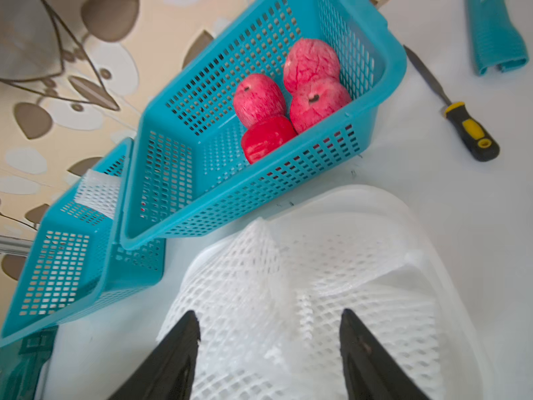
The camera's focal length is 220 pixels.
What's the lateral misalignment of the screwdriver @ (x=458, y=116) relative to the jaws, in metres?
Right: 0.182 m.
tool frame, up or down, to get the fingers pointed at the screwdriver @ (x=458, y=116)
Up.
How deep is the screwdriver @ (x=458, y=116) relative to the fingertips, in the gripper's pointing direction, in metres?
0.159 m.
